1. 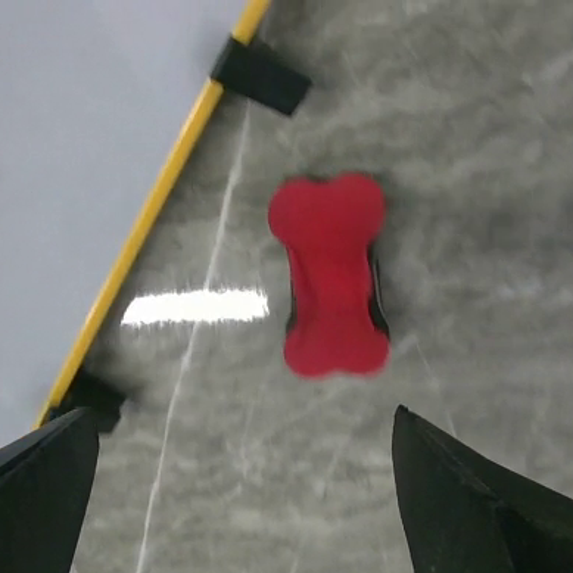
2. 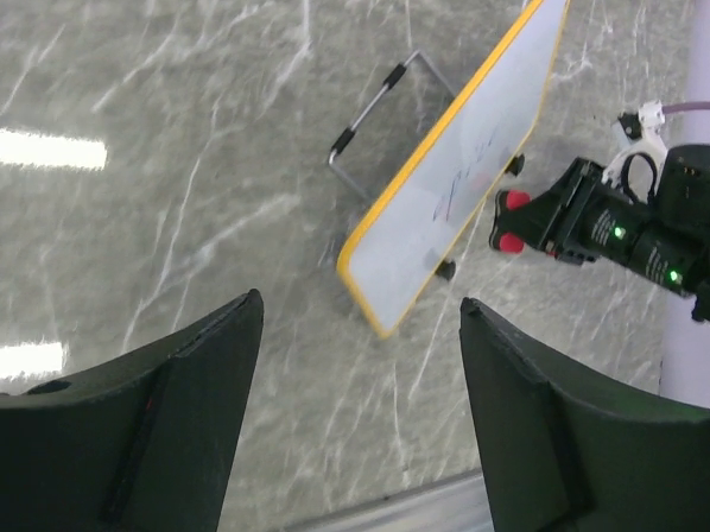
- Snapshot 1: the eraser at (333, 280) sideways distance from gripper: Right 3 centimeters
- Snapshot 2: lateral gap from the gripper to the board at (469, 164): Right 8 centimeters
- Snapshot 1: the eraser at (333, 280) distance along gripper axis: 6 centimeters
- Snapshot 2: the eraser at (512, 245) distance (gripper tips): 42 centimeters
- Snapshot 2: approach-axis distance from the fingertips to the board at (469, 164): 22 centimeters
